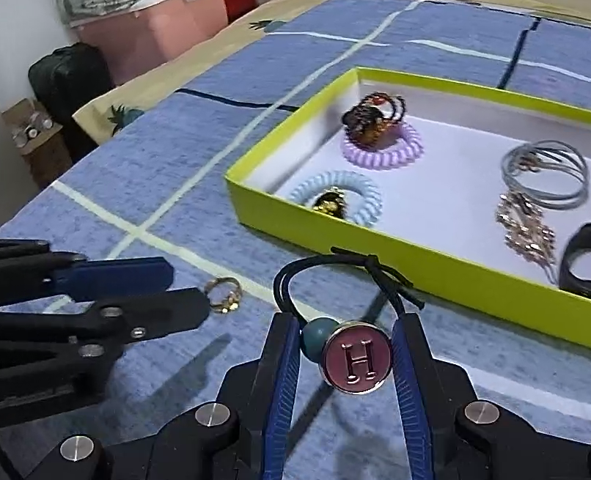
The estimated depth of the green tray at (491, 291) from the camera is 17 cm.
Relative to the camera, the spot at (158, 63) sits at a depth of 136 cm.
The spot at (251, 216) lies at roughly 25 cm from the camera.
